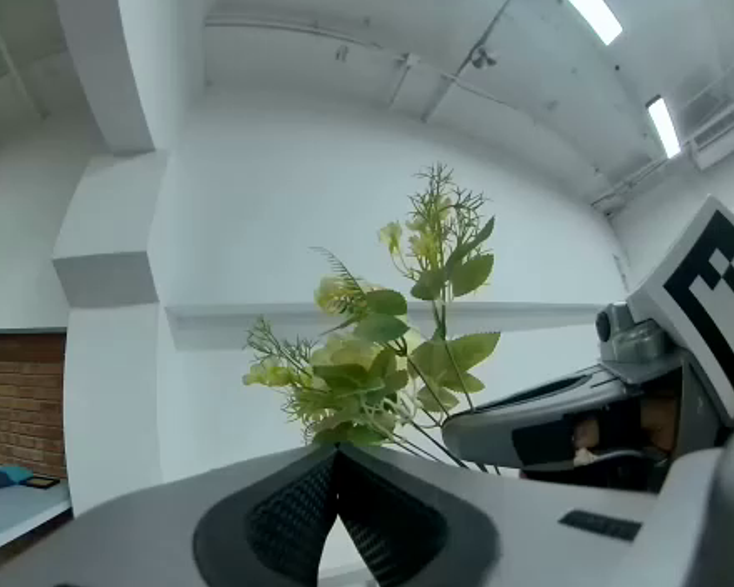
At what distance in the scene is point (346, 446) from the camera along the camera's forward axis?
3.55 inches

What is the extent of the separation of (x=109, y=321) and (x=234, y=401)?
0.401m

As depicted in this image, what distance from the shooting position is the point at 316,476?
7.4 centimetres

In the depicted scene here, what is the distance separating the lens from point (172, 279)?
0.528 m

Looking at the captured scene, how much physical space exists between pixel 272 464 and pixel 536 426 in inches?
4.59

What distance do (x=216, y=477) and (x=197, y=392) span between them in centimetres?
69.9

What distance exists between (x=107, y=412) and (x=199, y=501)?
2.159ft

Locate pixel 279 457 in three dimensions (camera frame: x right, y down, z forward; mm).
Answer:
(-31, 61, 77)

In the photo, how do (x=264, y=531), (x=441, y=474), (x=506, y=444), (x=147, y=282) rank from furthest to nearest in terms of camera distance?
(x=147, y=282) → (x=506, y=444) → (x=441, y=474) → (x=264, y=531)

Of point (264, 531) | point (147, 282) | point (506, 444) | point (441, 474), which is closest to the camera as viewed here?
point (264, 531)

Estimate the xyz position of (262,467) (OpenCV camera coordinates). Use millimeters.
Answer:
(-35, 60, 69)

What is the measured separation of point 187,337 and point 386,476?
76.0 centimetres

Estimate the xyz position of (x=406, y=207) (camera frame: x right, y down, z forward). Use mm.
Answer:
(115, -247, 721)

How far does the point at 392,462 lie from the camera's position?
79 millimetres

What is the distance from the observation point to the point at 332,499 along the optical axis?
0.273 ft

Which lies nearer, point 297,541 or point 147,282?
point 297,541

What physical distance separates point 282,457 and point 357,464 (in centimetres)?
2.8

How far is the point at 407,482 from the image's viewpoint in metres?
0.066

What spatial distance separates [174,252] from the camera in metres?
0.529

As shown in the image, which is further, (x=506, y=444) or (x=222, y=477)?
(x=506, y=444)

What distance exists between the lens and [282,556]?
53 millimetres

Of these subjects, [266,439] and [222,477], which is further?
[266,439]

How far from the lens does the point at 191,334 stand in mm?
620
